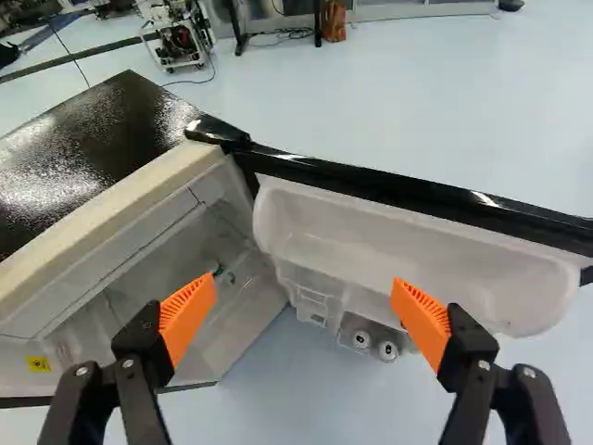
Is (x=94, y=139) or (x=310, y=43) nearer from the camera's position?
(x=94, y=139)

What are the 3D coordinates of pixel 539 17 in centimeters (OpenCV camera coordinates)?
(293.2, -270.7, 255.2)

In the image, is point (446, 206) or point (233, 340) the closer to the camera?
point (446, 206)

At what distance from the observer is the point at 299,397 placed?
31.28 inches

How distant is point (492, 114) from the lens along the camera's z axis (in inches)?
60.77

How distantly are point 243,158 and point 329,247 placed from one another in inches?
7.81

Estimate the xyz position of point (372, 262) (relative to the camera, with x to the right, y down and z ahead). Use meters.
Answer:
(0.108, 0.050, 0.364)

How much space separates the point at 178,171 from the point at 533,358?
1287mm

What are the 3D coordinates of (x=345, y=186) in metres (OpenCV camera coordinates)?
(0.048, -0.056, 0.273)

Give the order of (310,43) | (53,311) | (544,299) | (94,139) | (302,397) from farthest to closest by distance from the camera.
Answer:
(310,43) → (302,397) → (94,139) → (53,311) → (544,299)

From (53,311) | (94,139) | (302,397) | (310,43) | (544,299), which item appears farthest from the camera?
(310,43)

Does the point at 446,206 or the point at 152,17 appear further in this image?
the point at 152,17

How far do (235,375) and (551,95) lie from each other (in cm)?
280.0

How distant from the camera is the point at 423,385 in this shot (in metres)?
0.799

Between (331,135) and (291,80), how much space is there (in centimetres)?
93.4

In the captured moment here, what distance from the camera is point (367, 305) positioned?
454 mm

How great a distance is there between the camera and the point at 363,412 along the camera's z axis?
766 millimetres

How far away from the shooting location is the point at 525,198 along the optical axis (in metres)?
1.167

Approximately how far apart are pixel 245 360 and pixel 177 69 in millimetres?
2949

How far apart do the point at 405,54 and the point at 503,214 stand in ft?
8.927

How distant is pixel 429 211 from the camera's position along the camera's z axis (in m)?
0.252

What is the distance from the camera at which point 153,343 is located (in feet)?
0.365

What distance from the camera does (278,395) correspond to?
0.798m
